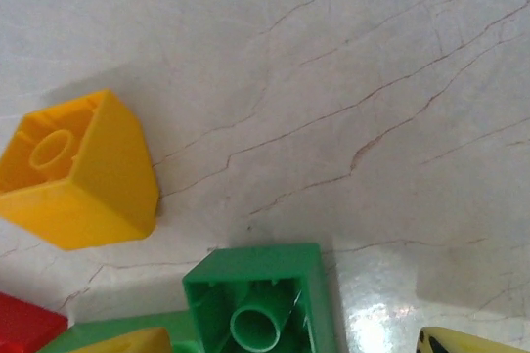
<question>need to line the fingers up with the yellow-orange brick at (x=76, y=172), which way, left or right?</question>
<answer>My answer: left.</answer>
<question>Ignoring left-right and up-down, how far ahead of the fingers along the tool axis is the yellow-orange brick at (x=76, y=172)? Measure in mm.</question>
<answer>About 14 mm, forward only.</answer>
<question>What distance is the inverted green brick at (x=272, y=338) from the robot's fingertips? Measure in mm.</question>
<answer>The inverted green brick at (x=272, y=338) is 6 mm away.</answer>
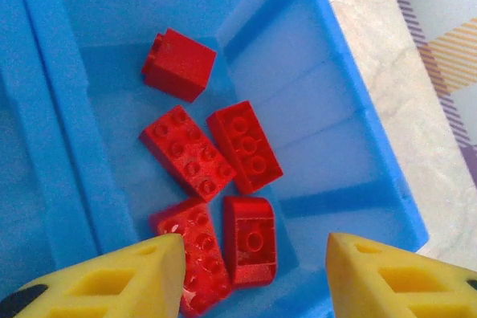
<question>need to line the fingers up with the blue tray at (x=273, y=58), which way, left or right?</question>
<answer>My answer: right.</answer>
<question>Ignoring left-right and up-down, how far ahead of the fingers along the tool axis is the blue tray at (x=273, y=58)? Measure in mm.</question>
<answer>About 154 mm, forward only.</answer>
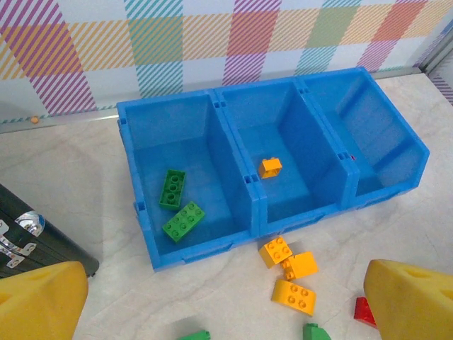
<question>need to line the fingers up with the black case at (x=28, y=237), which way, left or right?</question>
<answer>My answer: left.</answer>
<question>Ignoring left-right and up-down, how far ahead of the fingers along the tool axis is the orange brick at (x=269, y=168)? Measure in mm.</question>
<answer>About 369 mm, forward only.</answer>
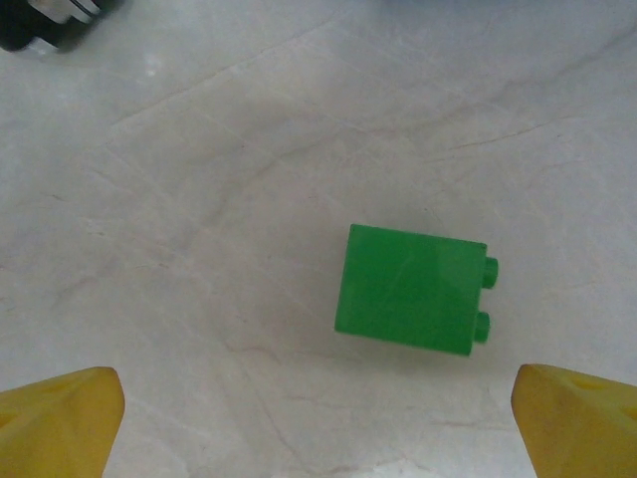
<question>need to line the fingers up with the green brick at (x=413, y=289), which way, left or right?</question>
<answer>My answer: right.</answer>
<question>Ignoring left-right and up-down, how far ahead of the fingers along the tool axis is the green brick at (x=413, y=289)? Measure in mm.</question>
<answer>About 24 mm, forward only.</answer>
